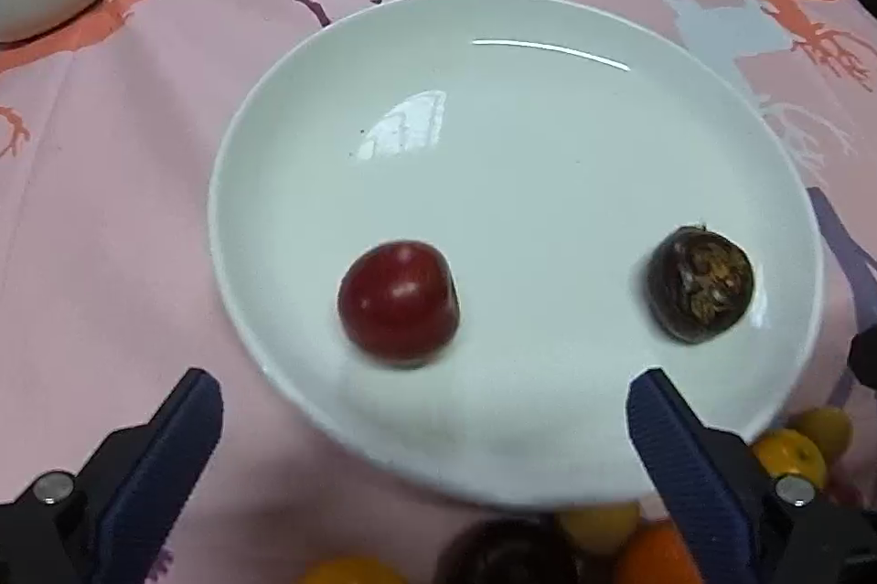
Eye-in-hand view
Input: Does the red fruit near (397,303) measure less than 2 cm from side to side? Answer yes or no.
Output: No
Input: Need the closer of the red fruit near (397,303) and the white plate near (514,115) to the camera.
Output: The red fruit
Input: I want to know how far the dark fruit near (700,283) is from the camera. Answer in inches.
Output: 7.4 in
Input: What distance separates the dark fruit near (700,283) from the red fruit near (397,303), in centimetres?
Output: 11.0 cm
